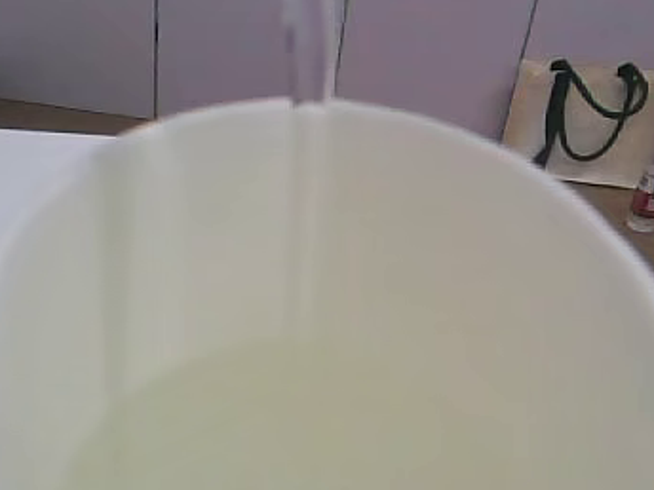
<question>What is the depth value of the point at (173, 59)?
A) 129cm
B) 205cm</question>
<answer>B</answer>
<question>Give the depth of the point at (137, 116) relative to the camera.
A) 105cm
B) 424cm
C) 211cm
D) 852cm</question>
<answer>C</answer>
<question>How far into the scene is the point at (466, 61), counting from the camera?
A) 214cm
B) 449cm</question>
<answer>A</answer>
